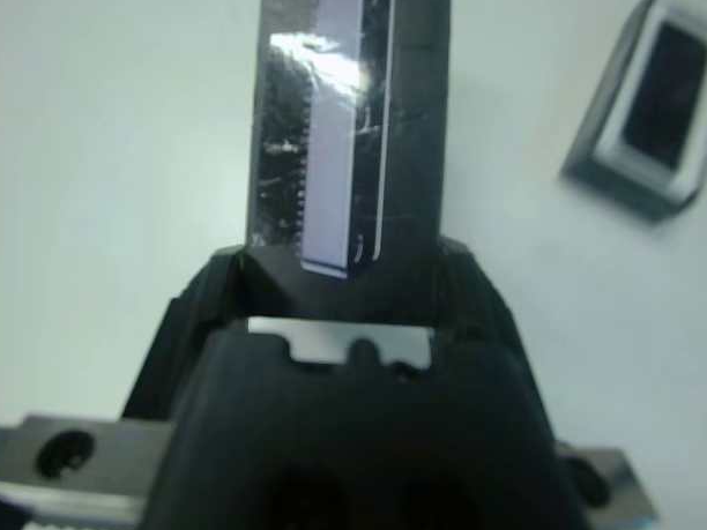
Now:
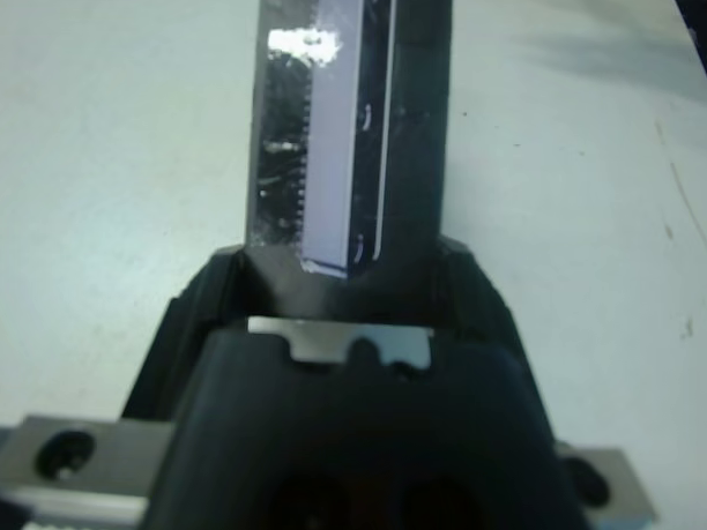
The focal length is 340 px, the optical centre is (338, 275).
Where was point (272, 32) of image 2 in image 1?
moved
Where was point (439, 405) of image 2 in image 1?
on the gripper
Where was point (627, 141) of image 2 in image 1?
out of view
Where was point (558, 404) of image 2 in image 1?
out of view
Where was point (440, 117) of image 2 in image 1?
on the gripper
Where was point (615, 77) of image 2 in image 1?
out of view
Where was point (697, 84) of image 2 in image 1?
out of view
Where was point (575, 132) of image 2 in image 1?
out of view
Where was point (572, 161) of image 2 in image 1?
out of view
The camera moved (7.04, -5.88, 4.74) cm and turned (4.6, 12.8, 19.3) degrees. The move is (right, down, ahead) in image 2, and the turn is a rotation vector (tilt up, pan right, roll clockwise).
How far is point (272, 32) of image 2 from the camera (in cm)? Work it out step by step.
In image 1: it moved, so can't triangulate
Depth by eye: about 10.0 cm
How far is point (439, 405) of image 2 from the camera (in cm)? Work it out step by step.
In image 1: it moves with the camera, so can't triangulate
Depth by eye: about 4.9 cm
